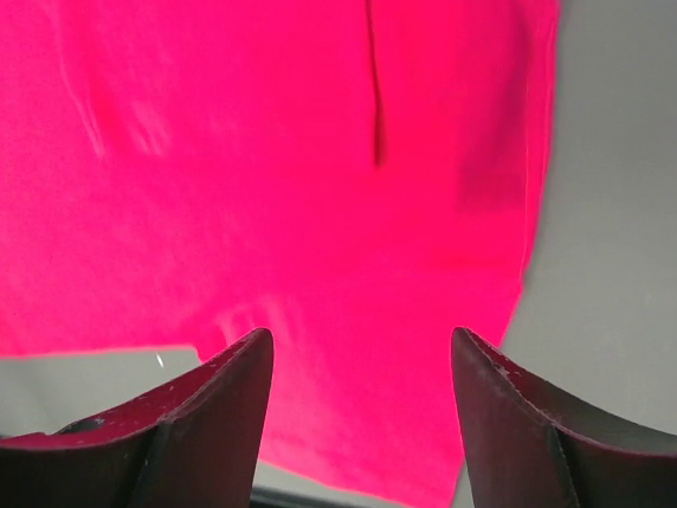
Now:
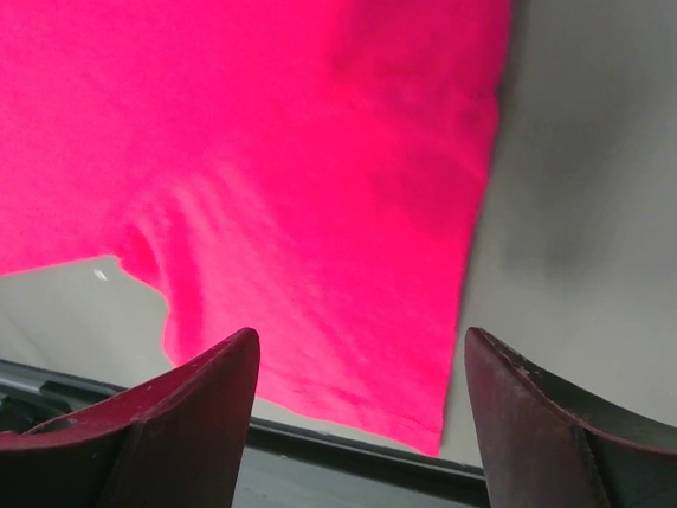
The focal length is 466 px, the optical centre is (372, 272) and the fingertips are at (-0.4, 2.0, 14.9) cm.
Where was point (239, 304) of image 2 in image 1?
[296, 391]
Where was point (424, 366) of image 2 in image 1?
[445, 446]
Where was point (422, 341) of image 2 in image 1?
[446, 427]
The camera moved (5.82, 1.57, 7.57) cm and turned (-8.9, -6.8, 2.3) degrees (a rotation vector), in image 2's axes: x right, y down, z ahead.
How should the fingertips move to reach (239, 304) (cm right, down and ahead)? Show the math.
Match in image 1: (296, 391)
Lens distortion: small
With the camera's turn undone = (296, 391) rotated by (8.9, 6.8, -2.3) degrees = (357, 317)
Shift in x = 357 - 239 = 118 px
Pixels from centre = 357 - 372 = -15 px
Depth = (focal length * move right - pixels from centre * move ahead) / shift = (466 * 5.82 - (-15) * 7.57) / 118 = (2712.12 - (-113.55)) / 118 = 2825.67 / 118 = 23.9 cm
Right of the camera = (x - centre x) * depth / focal length = (239 - 372) * 23.9 / 466 = -6.8 cm
Down from the camera = (y - centre y) * depth / focal length = (304 - 272) * 23.9 / 466 = 1.6 cm
From the fingertips = (right, down, depth) - fingertips = (-6.8, 1.6, 23.9) - (-0.4, 2.0, 14.9) = (-6.4, -0.4, 9.0) cm
Would the fingertips close on that exact spot? no
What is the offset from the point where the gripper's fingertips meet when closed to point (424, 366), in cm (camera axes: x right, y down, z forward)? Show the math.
Match in image 1: (445, 446)
Lens distortion: small
With the camera's turn undone = (445, 446) rotated by (8.9, 6.8, -2.3) degrees = (504, 367)
Shift in x = 504 - 424 = 80 px
Pixels from centre = 504 - 372 = 132 px
Depth = (focal length * move right - pixels from centre * move ahead) / shift = (466 * 5.82 - 132 * 7.57) / 80 = (2712.12 - 999.24) / 80 = 1712.88 / 80 = 21.4 cm
Right of the camera = (x - centre x) * depth / focal length = (424 - 372) * 21.4 / 466 = 2.4 cm
Down from the camera = (y - centre y) * depth / focal length = (366 - 272) * 21.4 / 466 = 4.3 cm
From the fingertips = (right, down, depth) - fingertips = (2.4, 4.3, 21.4) - (-0.4, 2.0, 14.9) = (2.8, 2.3, 6.5) cm
Would the fingertips close on that exact spot? no
